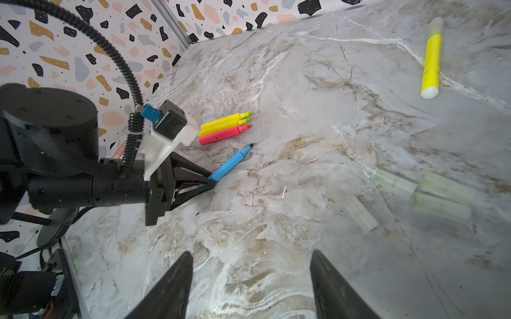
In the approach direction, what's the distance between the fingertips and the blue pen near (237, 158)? Counting only the direction the gripper points, the blue pen near (237, 158) is ahead of the jaw tips by 210 mm.
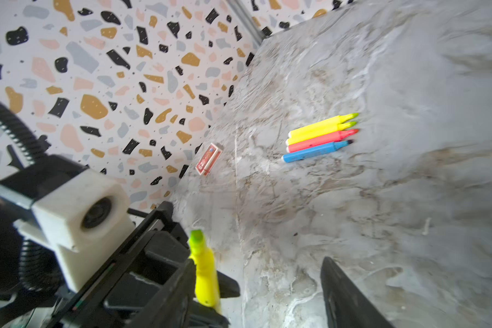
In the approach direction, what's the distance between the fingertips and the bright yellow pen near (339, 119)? Counting only the direction the gripper points, the bright yellow pen near (339, 119) is ahead of the jaw tips by 233 mm.
